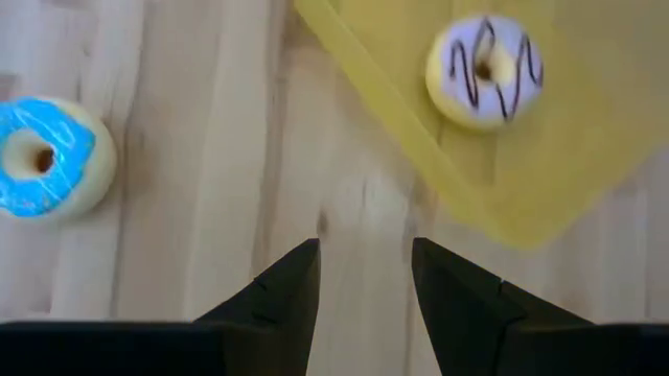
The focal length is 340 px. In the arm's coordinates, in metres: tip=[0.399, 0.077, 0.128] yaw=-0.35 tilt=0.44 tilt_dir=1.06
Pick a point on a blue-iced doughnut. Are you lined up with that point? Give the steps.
Blue-iced doughnut: pixel (44, 157)
Where the gripper would land: (338, 233)
Offset right in the image ≈ -0.195 m
Offset up in the image ≈ 0.052 m
Image right, in the arm's axes = (cos(yaw), sin(yaw)) = (cos(-0.35), sin(-0.35)) = (0.939, -0.343)
Image up, in the arm's axes = (-sin(yaw), cos(yaw)) = (0.343, 0.939)
Move = offset right * image right + offset up * image up = -0.195 * (0.939, -0.343) + 0.052 * (0.343, 0.939) = (-0.165, 0.116) m
Goal = tip + move = (0.399, 0.077) + (-0.165, 0.116) = (0.234, 0.193) m
Distance to move = sqrt((-0.165)^2 + 0.116^2) = 0.202 m
Lined up (within 0.02 m)? 0.202 >= 0.02, so no
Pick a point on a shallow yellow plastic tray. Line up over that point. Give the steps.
Shallow yellow plastic tray: pixel (596, 136)
Where the gripper would land: (338, 233)
Offset right in the image ≈ 0.208 m
Offset up in the image ≈ 0.076 m
Image right, in the arm's axes = (cos(yaw), sin(yaw)) = (cos(-0.35), sin(-0.35)) = (0.939, -0.343)
Image up, in the arm's axes = (-sin(yaw), cos(yaw)) = (0.343, 0.939)
Move = offset right * image right + offset up * image up = 0.208 * (0.939, -0.343) + 0.076 * (0.343, 0.939) = (0.221, 0.000) m
Goal = tip + move = (0.399, 0.077) + (0.221, 0.000) = (0.620, 0.077) m
Distance to move = sqrt(0.221^2 + 0.000^2) = 0.221 m
Lined up to begin with (within 0.02 m)? 0.221 >= 0.02, so no
